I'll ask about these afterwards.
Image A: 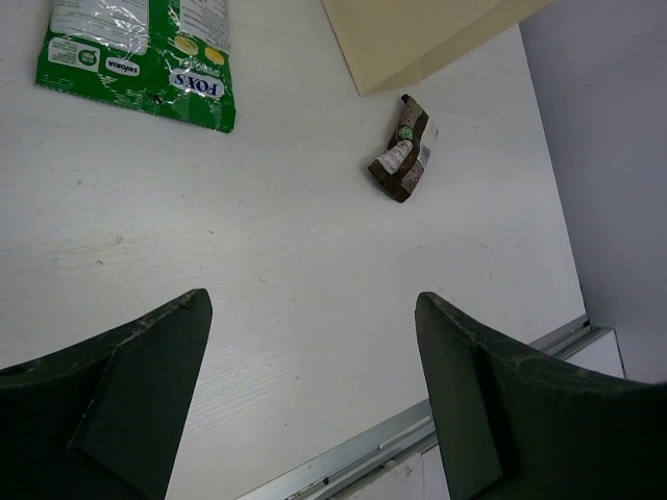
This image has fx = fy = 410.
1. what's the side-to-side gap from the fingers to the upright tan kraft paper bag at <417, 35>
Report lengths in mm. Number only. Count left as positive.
-83
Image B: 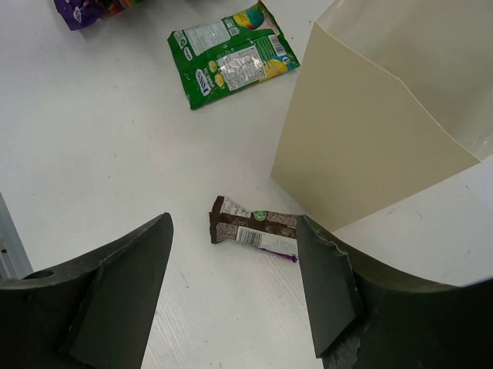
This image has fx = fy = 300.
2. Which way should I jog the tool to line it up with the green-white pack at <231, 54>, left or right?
left
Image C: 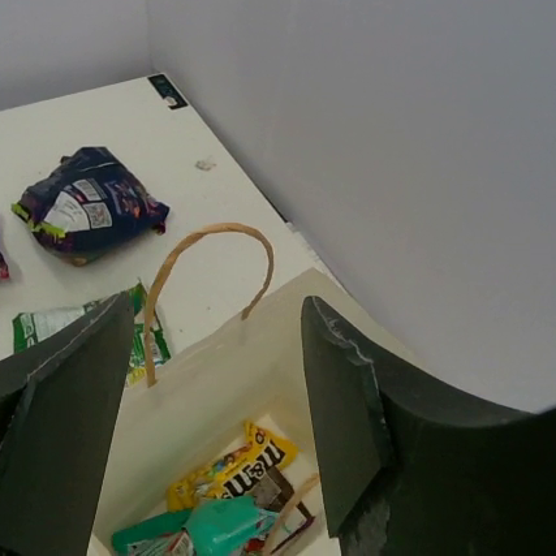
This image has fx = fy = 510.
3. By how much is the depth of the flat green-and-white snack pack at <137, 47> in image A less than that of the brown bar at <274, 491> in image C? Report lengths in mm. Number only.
209
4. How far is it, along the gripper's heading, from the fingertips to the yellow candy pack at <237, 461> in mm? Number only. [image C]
75
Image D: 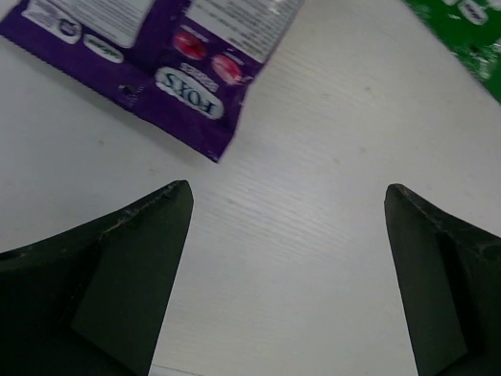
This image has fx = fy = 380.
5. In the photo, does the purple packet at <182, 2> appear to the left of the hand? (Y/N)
Y
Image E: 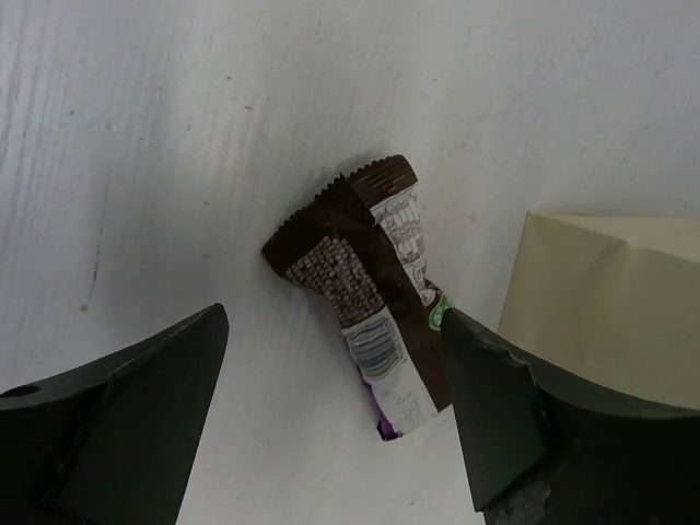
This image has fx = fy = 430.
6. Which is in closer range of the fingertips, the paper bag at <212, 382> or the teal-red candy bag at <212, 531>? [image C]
paper bag
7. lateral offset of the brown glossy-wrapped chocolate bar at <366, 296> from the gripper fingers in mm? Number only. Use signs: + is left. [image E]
-12
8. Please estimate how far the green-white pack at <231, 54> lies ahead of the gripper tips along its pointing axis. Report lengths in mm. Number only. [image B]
347
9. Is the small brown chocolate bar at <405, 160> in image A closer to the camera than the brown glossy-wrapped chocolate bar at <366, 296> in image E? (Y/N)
N
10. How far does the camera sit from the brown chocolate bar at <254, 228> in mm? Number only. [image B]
367
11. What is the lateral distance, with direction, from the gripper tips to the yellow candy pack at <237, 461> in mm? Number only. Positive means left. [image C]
-5
